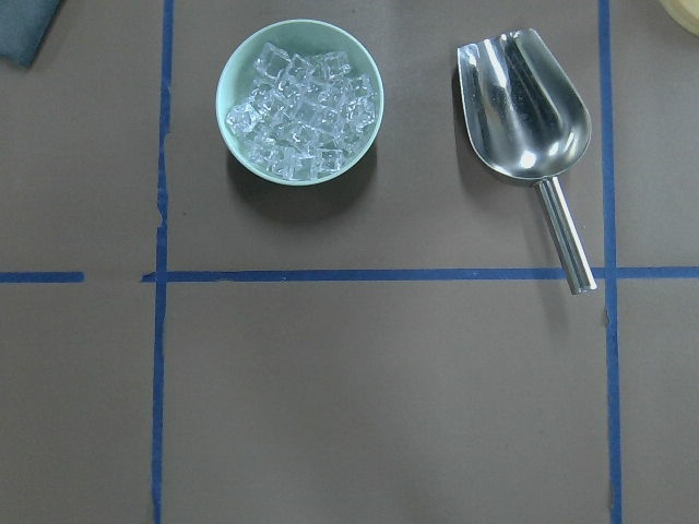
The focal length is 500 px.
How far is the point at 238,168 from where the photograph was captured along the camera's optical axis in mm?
460

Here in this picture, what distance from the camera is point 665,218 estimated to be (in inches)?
17.42

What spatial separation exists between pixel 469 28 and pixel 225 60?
0.22 meters

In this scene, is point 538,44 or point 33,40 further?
point 33,40

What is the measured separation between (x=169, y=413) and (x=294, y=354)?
124 mm

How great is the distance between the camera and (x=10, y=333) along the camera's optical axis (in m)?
0.46

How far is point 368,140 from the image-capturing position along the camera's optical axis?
39.8 cm

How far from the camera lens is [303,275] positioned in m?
0.45

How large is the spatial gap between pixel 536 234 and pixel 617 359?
0.13m

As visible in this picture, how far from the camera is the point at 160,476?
0.45 meters

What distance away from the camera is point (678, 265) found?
440 millimetres

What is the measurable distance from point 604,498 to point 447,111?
0.36 meters

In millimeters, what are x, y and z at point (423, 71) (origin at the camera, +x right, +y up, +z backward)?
(65, 171, -457)

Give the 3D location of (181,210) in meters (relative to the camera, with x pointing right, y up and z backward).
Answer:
(-0.154, 0.046, -0.461)

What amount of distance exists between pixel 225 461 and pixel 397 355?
0.587 feet

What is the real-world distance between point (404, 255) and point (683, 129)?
0.887 ft

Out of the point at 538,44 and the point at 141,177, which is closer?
the point at 538,44

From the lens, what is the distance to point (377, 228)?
0.45 metres

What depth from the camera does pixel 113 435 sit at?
17.85 inches

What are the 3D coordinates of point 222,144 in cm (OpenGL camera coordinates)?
(-11.8, 10.6, -46.2)
